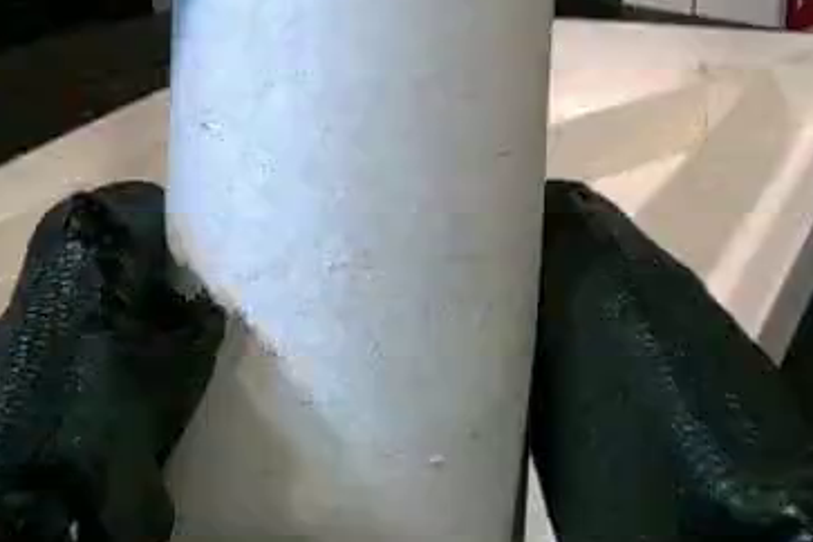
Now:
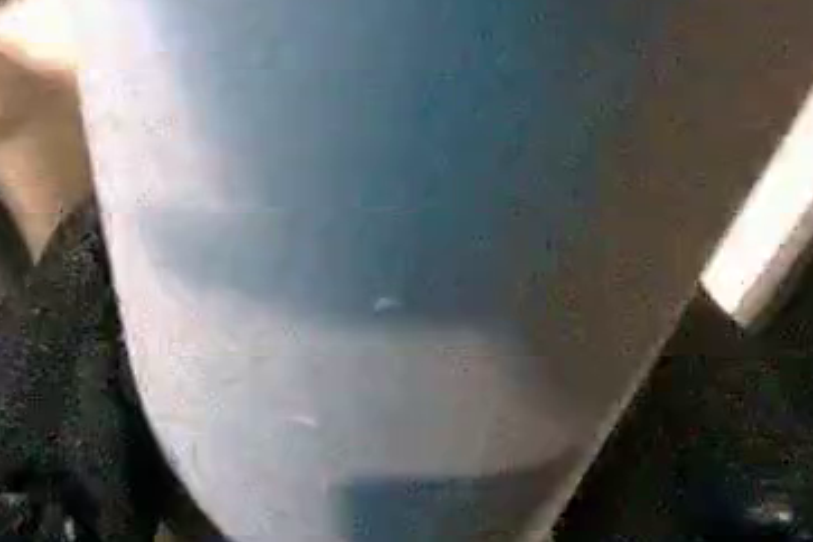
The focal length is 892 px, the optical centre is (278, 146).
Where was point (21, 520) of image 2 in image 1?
on the gripper
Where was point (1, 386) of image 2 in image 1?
on the gripper
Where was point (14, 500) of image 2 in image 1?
on the gripper
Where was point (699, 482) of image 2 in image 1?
on the gripper
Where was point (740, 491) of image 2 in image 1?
on the gripper
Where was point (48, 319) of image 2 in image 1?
on the gripper
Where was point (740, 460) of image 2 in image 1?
on the gripper
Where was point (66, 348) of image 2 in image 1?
on the gripper
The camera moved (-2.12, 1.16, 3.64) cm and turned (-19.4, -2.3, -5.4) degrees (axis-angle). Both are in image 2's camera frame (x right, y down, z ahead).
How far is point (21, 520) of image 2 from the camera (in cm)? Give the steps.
In image 1: it moves with the camera, so can't triangulate
Estimated depth ≈ 6.5 cm
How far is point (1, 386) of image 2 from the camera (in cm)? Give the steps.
In image 1: it moves with the camera, so can't triangulate
Estimated depth ≈ 7.4 cm
